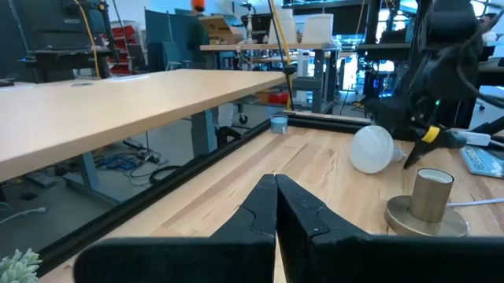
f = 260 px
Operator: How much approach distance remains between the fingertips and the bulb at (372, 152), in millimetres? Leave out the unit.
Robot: 358
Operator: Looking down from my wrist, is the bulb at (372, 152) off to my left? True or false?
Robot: false
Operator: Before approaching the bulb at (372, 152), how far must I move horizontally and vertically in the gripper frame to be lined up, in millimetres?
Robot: 215 to the right, then 126 down
